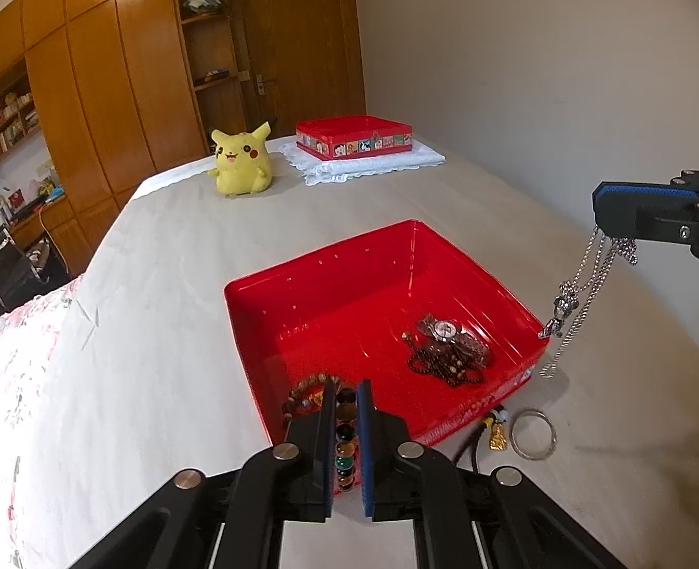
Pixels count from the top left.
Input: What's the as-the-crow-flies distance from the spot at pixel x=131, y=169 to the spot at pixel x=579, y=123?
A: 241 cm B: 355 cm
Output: A
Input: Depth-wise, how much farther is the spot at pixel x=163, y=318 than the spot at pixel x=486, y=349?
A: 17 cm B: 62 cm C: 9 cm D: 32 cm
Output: C
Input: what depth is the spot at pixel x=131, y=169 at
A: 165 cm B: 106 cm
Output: A
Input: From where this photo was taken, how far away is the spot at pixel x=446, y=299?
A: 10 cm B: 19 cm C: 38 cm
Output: C
